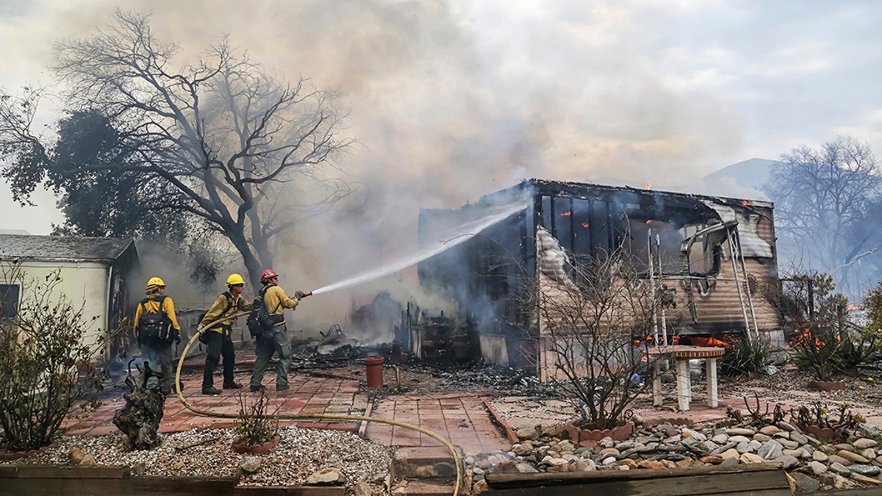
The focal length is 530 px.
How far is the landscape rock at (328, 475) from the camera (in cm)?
407.8
